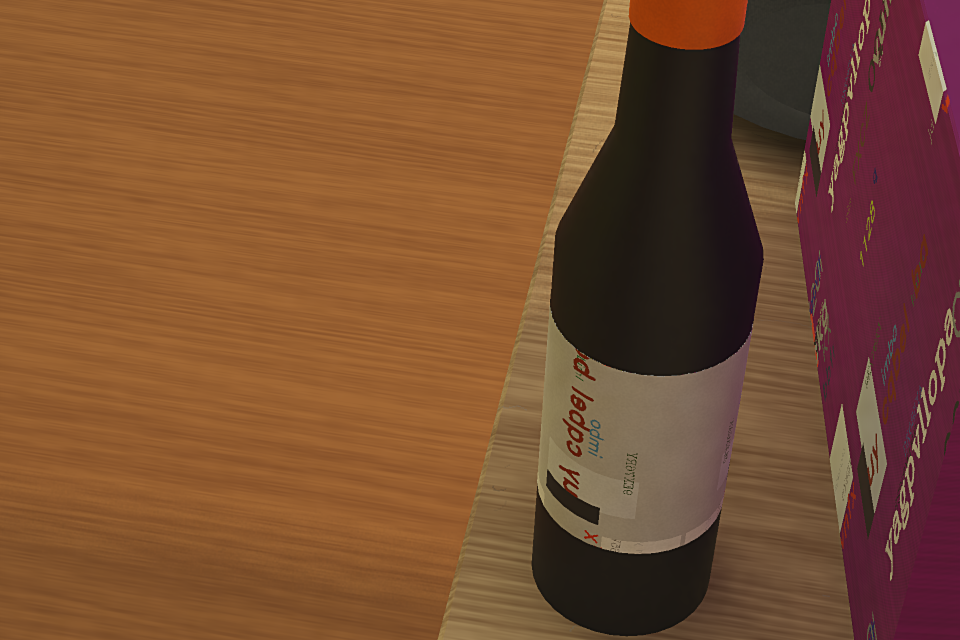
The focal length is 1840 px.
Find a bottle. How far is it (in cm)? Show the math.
Pixel: (649, 335)
Edge pixels: (550, 307), (752, 323)
Apparent size = sqrt((752 - 550)**2 + (323 - 307)**2) = 203 px
Real size ~ 5.8 cm
Distance from the camera = focal length * real size / apparent size = 1840 * 5.8 / 203 = 52.6 cm
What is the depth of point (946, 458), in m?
0.49
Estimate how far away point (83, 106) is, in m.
2.03
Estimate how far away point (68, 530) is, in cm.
156.0
